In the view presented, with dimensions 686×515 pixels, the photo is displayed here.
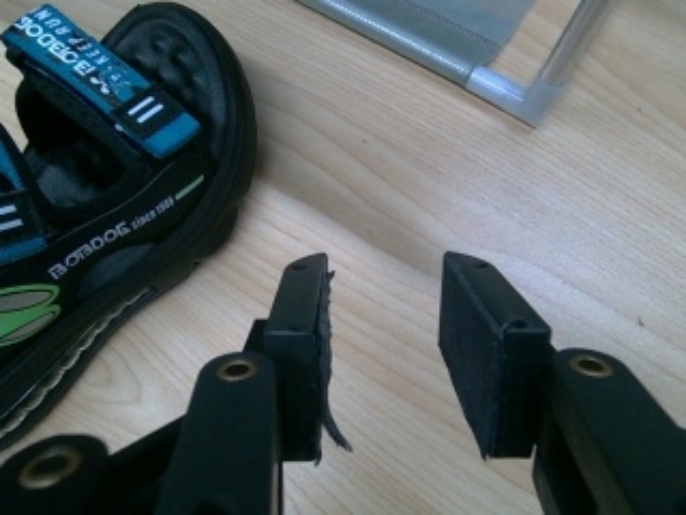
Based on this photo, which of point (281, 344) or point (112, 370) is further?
point (112, 370)

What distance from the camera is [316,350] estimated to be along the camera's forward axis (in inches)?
3.06

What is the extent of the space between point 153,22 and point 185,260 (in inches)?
3.62

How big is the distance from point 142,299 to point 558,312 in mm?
160

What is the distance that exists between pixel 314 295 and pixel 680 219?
6.91 inches

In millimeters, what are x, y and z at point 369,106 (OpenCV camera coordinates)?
(12, -67, 207)

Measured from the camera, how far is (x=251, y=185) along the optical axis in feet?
0.653

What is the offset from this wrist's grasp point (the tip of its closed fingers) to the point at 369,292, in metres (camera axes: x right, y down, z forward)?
(0.001, 0.008, 0.073)

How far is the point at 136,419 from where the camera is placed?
17.5 cm

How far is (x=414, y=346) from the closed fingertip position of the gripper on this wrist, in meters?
0.074

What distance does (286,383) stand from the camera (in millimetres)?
77

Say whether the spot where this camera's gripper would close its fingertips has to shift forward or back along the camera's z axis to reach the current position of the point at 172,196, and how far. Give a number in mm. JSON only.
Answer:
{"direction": "forward", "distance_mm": 44}

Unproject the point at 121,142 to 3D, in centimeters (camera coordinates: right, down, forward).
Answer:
(-6.9, -3.6, 14.5)

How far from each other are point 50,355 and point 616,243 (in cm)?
21.5

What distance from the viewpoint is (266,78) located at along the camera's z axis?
0.697 ft

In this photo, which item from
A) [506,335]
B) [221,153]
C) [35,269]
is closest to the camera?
[506,335]

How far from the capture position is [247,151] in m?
0.179

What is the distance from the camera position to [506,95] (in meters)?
0.196

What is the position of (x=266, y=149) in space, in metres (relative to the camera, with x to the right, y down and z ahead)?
(-0.033, -0.047, 0.203)

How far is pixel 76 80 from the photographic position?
14.3 centimetres

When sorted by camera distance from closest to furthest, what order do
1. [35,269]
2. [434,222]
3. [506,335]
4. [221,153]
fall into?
[506,335]
[35,269]
[221,153]
[434,222]

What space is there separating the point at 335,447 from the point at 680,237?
0.525ft

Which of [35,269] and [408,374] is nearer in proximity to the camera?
[35,269]

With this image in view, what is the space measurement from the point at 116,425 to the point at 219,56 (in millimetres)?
144

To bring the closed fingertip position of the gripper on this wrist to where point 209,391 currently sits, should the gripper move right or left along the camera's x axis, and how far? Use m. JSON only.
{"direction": "left", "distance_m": 0.029}

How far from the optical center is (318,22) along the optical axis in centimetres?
22.0
